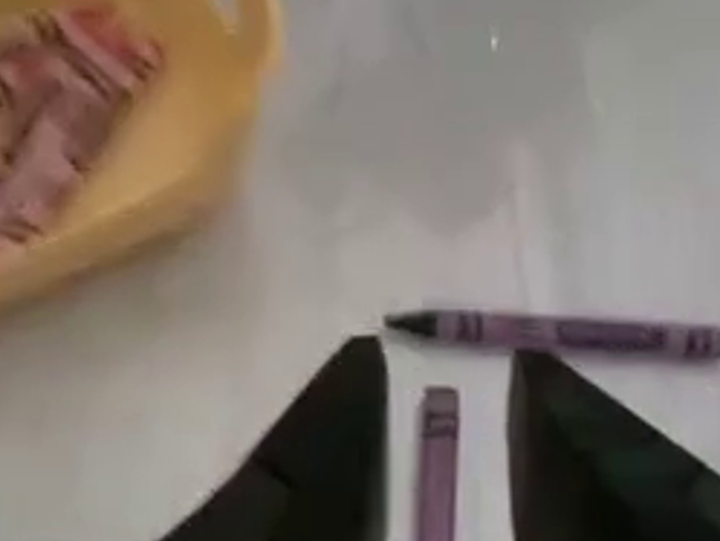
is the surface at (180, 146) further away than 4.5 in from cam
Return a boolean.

true

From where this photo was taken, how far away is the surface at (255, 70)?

It's about 22.5 cm away.

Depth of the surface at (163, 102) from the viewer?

25.8 cm, roughly.

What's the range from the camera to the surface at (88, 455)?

The camera is 21.9 cm from the surface at (88, 455).

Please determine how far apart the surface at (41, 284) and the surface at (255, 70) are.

approx 7.4 cm

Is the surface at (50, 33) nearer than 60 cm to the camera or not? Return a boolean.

true

